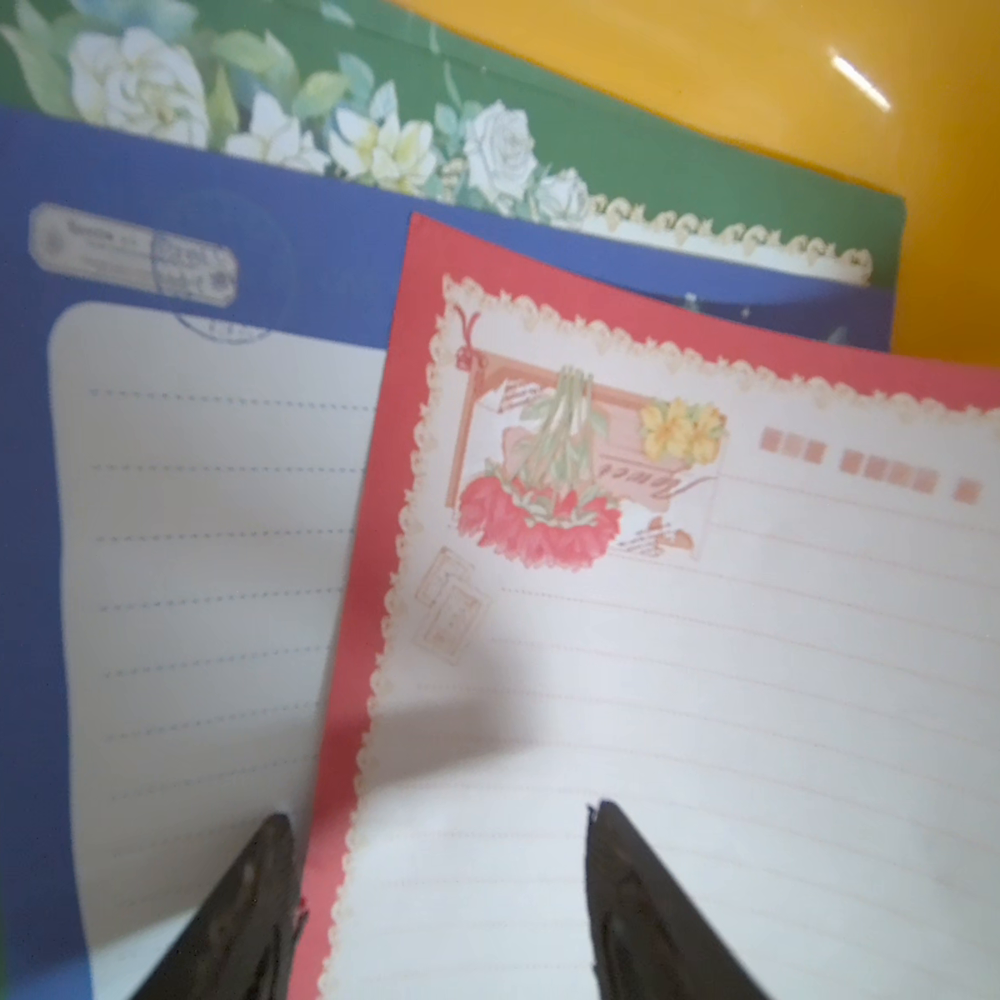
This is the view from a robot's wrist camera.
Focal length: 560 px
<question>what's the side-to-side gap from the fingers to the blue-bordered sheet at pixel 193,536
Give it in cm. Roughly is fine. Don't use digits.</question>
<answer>Left: four centimetres</answer>
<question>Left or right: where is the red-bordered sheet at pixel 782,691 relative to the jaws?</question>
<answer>Right</answer>
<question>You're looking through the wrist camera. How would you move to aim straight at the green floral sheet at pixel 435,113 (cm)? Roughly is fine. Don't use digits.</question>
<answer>Left: zero centimetres, up: ten centimetres</answer>
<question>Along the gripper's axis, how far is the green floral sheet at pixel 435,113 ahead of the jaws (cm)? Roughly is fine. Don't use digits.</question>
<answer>Four centimetres</answer>
